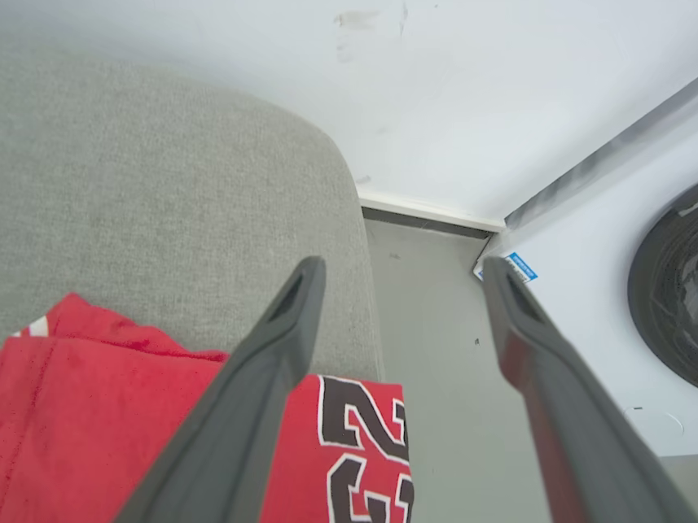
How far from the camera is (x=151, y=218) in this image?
23.9cm

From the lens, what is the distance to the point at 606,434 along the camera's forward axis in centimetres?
5.7

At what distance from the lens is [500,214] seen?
73.1 cm

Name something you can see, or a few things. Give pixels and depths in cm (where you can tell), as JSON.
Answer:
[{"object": "white washing machine", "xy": [695, 225]}, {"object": "garment", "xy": [83, 436], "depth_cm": 15.9}]

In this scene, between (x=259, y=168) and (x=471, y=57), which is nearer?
(x=259, y=168)

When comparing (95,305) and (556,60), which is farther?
(556,60)

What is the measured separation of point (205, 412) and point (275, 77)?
1.605 ft

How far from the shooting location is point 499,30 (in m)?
0.431

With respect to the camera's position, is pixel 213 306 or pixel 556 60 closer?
pixel 213 306

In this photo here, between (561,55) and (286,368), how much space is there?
1.764ft

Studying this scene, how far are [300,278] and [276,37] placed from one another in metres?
0.432

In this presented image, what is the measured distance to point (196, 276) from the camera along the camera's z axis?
23.7 centimetres

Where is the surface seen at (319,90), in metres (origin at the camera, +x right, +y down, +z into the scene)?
(-0.037, -0.218, 0.503)

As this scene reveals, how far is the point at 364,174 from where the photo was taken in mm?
643

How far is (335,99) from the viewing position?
517 millimetres

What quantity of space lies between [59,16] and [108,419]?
1.430ft

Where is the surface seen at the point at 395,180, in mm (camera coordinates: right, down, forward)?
(78, -137, 657)

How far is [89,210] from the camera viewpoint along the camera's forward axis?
0.226 metres
